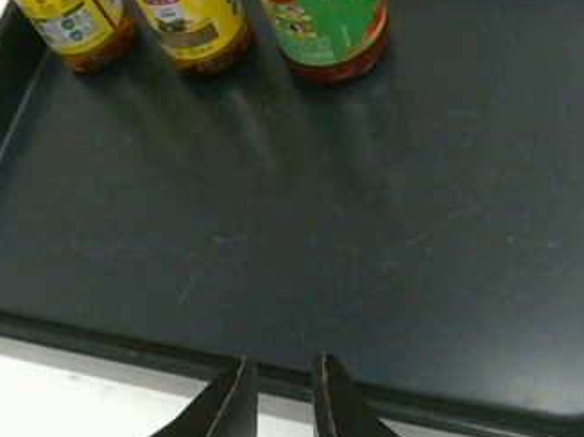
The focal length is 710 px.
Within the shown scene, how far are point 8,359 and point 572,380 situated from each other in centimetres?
24.1

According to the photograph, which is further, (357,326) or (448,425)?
(357,326)

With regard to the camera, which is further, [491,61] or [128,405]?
[491,61]

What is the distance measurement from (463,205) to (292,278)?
78 mm

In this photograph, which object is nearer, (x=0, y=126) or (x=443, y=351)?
(x=443, y=351)

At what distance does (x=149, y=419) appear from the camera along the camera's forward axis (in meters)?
0.29

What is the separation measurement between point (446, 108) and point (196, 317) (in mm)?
145

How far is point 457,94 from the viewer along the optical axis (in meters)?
0.32

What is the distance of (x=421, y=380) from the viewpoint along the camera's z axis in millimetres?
265

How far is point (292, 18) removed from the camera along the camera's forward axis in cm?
30.4

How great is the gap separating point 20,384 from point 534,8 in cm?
29.0

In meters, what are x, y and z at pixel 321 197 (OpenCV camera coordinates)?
(0.013, -0.009, 0.314)

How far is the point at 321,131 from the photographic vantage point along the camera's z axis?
33.1cm

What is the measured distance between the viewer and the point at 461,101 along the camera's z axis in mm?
319

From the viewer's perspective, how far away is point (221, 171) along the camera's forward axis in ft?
1.10

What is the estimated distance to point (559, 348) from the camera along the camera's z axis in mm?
257

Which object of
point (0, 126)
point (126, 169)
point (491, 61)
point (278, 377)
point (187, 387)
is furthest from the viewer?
point (0, 126)

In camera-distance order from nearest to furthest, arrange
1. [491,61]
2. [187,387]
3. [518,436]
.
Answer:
[518,436], [187,387], [491,61]

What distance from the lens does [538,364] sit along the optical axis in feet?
0.84

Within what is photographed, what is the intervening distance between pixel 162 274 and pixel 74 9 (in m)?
0.14

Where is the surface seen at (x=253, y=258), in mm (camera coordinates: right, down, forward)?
(-17, 18, 309)

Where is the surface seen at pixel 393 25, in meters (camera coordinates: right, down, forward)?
(0.049, -0.092, 0.348)

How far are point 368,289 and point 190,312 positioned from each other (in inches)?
3.06
